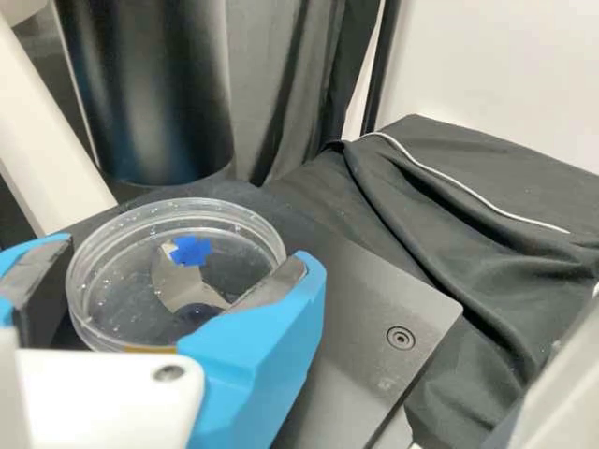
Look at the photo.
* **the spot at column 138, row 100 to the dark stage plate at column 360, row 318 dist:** 12.0 cm.
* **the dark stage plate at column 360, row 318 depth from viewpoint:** 17.3 cm.
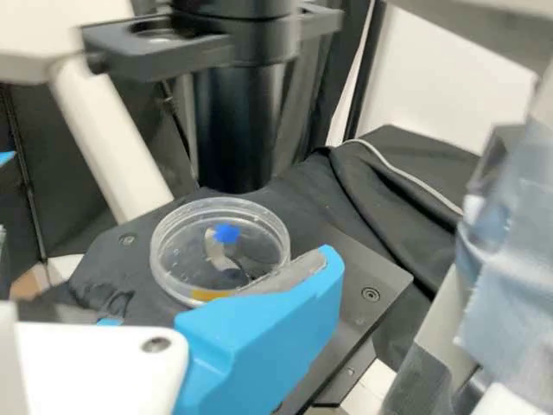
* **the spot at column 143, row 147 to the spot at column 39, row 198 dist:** 64.5 cm.
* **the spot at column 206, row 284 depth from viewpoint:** 25.0 cm.
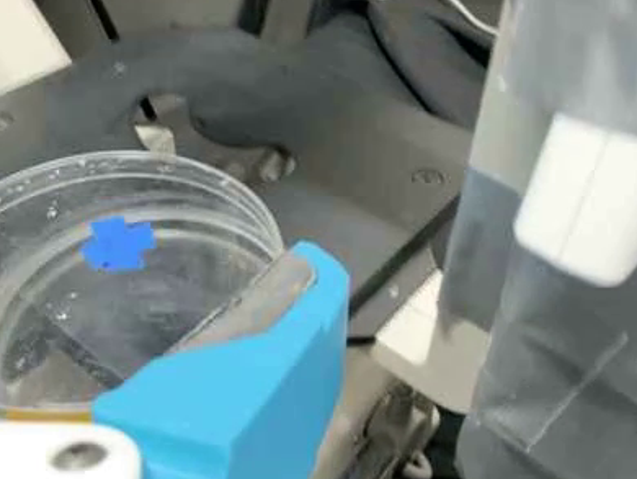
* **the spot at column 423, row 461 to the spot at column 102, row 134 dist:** 24.4 cm.
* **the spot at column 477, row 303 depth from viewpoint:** 19.1 cm.
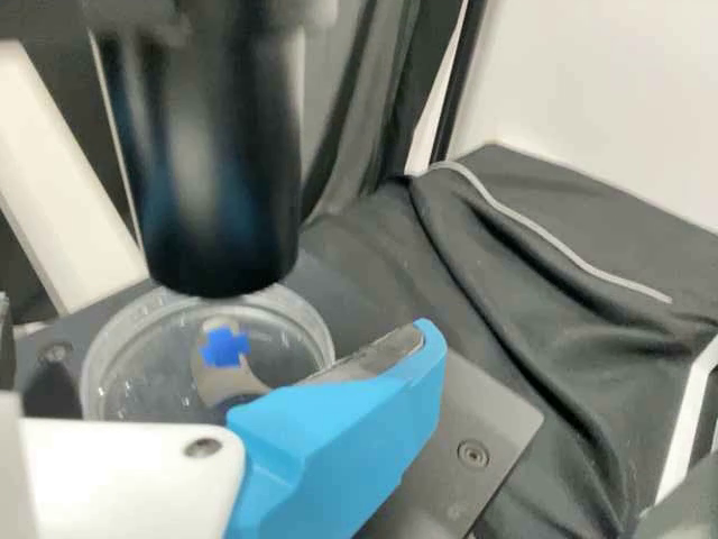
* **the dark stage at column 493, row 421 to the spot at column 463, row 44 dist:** 74.1 cm.
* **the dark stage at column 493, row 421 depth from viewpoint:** 19.8 cm.
